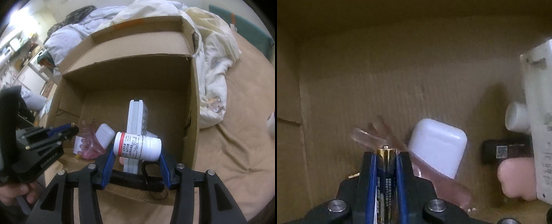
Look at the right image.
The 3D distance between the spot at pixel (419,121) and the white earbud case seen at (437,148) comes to 25 millimetres.
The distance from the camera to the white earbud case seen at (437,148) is 177 millimetres.
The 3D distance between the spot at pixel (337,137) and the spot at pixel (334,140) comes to 4 millimetres.
